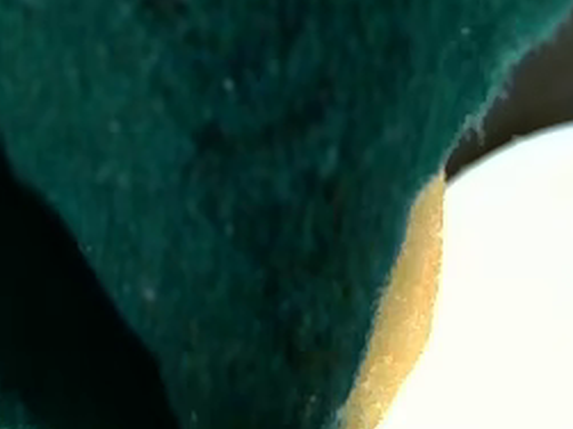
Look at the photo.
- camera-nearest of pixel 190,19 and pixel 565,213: pixel 190,19
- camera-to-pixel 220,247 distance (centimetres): 7.2
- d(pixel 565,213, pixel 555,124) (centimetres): 3.3
